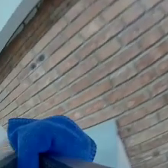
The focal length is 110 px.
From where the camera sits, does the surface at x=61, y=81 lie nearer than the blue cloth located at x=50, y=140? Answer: no
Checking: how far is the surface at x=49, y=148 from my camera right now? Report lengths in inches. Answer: 3.5 inches
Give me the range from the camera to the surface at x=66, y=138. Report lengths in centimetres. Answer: 9.9 centimetres
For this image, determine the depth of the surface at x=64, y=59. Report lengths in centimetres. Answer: 57.5 centimetres
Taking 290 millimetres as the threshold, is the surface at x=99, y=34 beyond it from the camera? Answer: yes
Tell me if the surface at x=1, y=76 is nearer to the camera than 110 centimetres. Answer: yes
